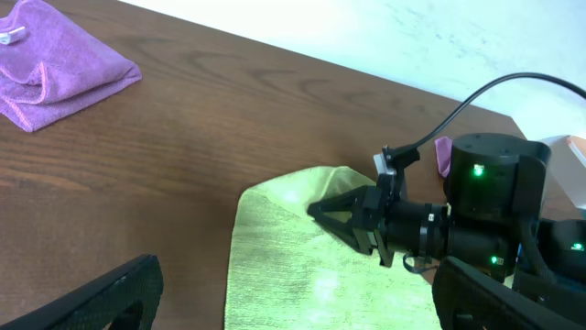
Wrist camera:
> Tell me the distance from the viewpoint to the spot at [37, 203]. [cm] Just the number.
28.1
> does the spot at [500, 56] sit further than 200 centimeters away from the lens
Nope
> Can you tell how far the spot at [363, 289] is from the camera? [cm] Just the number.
38.1
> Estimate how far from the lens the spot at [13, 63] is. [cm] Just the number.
32.2
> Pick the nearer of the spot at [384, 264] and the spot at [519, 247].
spot at [519, 247]
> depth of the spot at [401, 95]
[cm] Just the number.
71.1
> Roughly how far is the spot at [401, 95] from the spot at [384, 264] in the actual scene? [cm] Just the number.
49.1
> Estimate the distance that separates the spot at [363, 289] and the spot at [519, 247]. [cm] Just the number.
19.0
